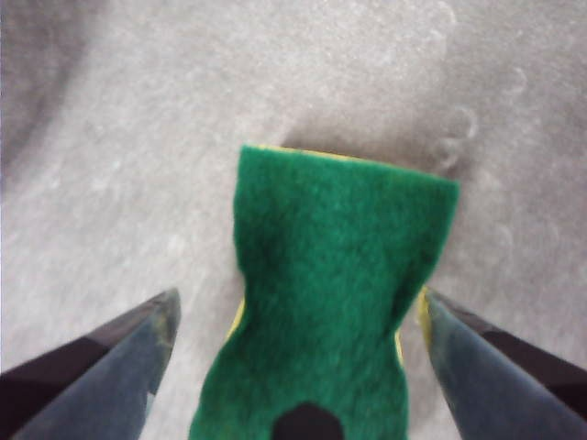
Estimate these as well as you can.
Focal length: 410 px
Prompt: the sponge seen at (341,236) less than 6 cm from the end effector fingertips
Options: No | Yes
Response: Yes

